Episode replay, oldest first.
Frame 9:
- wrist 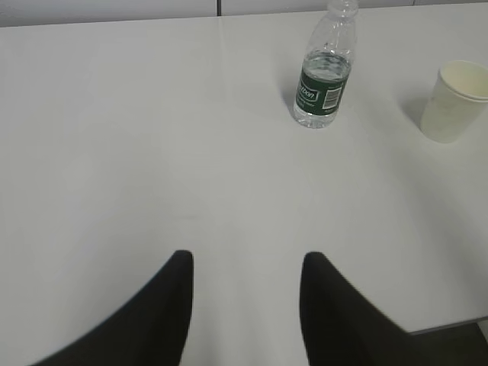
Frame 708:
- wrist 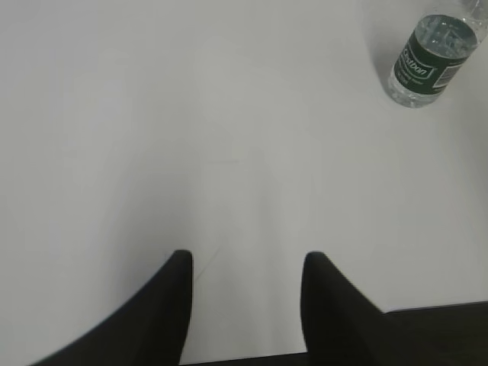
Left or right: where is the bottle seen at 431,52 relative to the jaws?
right
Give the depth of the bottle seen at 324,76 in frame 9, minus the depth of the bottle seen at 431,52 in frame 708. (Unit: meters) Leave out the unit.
0.07
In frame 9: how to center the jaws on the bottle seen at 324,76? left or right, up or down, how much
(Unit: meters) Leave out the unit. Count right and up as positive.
0.09, 0.02
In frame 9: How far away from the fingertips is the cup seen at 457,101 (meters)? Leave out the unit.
0.41
